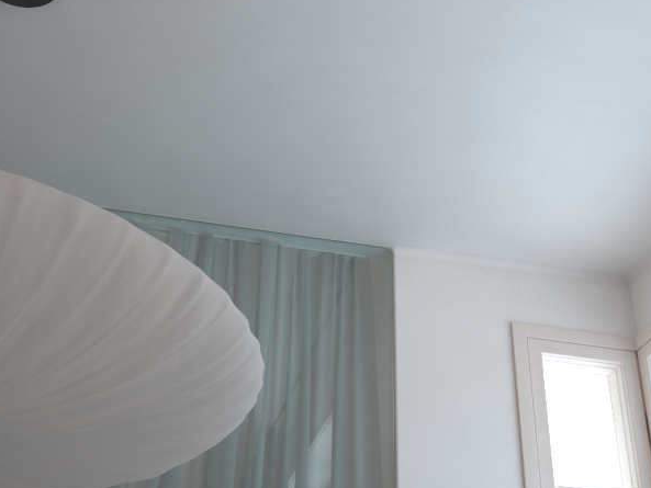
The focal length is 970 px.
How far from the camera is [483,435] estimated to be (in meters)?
3.47

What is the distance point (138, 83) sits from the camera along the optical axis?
9.85 ft

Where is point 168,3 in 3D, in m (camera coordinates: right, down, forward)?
(-0.44, -0.68, 2.71)

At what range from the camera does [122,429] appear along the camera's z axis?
6.19 ft

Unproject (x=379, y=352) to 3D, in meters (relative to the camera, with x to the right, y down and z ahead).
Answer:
(0.19, 0.39, 3.54)

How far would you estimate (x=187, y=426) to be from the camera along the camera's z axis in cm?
195

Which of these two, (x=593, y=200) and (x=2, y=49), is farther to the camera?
(x=593, y=200)

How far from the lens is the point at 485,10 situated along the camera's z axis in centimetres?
272

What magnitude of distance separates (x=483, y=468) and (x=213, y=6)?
1.82m

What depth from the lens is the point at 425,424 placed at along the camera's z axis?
344 centimetres

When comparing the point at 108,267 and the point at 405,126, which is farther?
the point at 405,126

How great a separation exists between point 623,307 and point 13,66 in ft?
8.06

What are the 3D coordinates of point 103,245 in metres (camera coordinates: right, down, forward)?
(-0.35, 0.00, 1.52)

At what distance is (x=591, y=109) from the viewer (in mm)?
3071

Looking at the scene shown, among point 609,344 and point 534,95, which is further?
point 609,344

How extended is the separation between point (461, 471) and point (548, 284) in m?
0.89

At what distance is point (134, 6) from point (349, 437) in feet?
5.27

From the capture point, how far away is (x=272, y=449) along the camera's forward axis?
3.26 meters

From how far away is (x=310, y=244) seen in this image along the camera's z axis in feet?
12.2

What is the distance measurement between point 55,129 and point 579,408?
2949cm

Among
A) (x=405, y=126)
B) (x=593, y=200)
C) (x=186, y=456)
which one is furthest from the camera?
(x=593, y=200)

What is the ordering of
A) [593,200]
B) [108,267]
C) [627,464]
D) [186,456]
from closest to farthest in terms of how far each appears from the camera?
[108,267], [186,456], [593,200], [627,464]

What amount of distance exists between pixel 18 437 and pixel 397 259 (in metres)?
2.10
